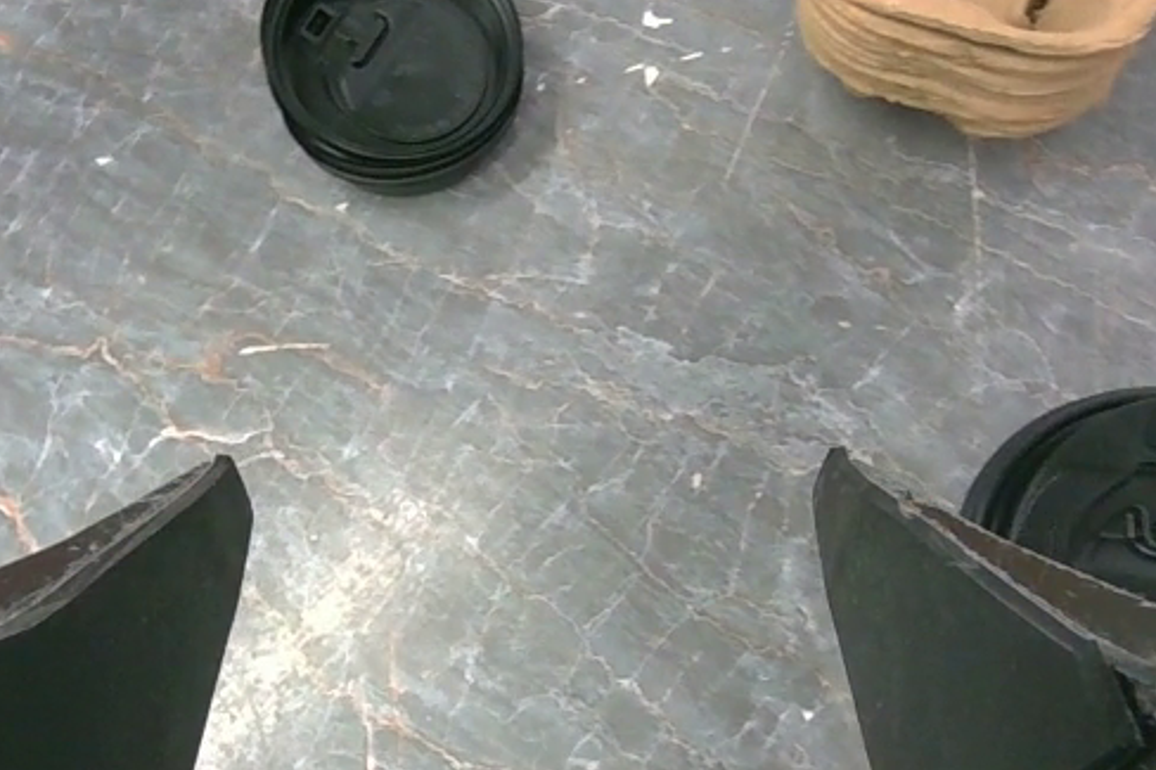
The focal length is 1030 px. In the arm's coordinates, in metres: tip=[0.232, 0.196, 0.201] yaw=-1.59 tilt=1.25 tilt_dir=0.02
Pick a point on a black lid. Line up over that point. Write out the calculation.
Black lid: pixel (387, 20)
Where the gripper would land: (608, 627)
Gap right in the image ≈ -0.074 m
Gap up in the image ≈ 0.213 m
Image right, in the arm's axes = (cos(yaw), sin(yaw)) = (cos(-1.59), sin(-1.59)) = (-0.019, -1.000)
Image up, in the arm's axes = (-sin(yaw), cos(yaw)) = (1.000, -0.019)
Move = gap right × image right + gap up × image up = -0.074 × (-0.019, -1.000) + 0.213 × (1.000, -0.019) = (0.214, 0.070) m
New position = tip + move = (0.232, 0.196) + (0.214, 0.070) = (0.446, 0.266) m
Distance to move = √(0.214² + 0.070²) = 0.225 m
Lined up to begin with (within 0.02 m)? 0.225 ≥ 0.02, so no
